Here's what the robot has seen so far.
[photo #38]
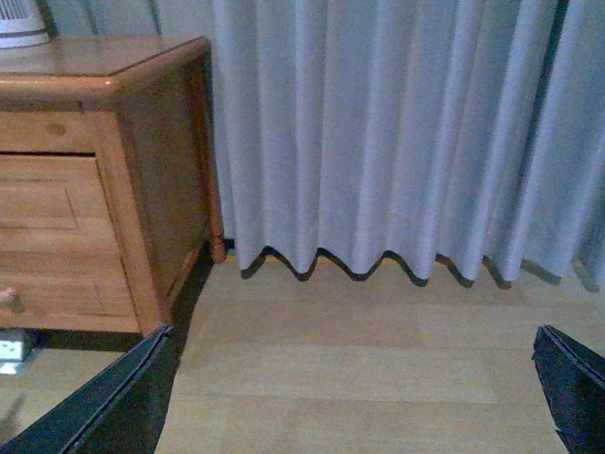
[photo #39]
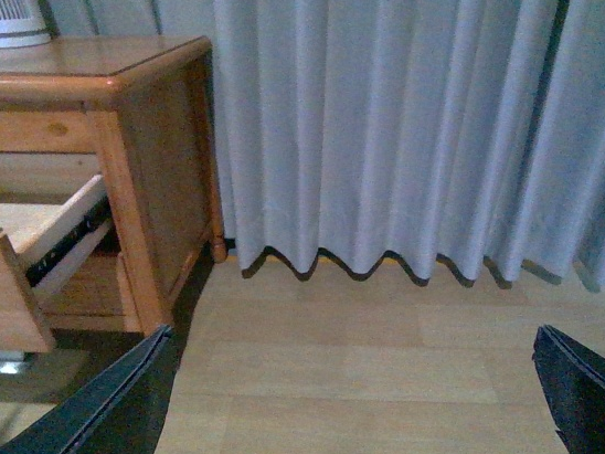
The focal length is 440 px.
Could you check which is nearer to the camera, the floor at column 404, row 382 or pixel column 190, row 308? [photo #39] floor at column 404, row 382
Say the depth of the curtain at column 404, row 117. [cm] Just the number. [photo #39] 85.0
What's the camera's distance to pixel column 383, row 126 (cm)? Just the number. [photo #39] 82.7
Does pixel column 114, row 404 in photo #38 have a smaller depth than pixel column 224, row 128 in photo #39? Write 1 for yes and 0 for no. 1
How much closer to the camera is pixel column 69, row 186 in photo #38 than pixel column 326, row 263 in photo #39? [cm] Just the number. 52.4
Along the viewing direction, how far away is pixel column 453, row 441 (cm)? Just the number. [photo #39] 65.6
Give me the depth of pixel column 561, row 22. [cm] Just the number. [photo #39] 74.4
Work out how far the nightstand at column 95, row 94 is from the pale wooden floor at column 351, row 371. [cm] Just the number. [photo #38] 59.1
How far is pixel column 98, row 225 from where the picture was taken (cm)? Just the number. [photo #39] 59.1
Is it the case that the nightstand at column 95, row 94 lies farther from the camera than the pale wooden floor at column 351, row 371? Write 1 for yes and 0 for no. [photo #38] 0
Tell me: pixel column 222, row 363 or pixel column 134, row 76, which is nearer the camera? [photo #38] pixel column 134, row 76
